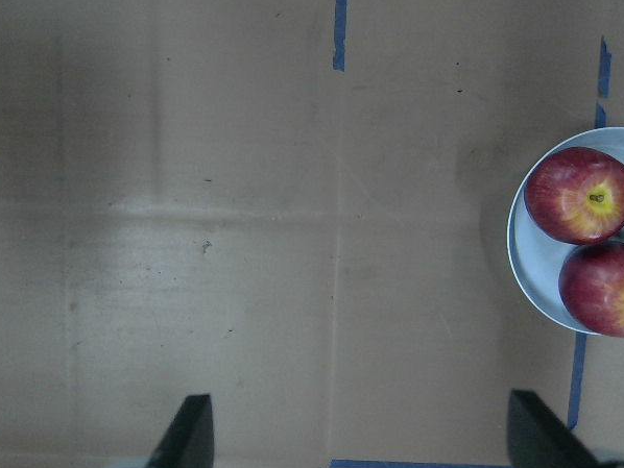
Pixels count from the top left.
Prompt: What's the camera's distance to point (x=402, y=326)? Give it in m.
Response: Its depth is about 0.45m.

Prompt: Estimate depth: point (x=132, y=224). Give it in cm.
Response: The camera is 45cm from point (x=132, y=224).

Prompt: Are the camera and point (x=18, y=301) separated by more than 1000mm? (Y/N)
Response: N

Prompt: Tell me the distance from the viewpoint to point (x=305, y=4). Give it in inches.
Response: It's about 16in away.

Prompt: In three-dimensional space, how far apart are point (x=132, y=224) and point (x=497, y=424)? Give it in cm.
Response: It comes to 39cm.

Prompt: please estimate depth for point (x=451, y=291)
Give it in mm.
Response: 442mm from the camera.

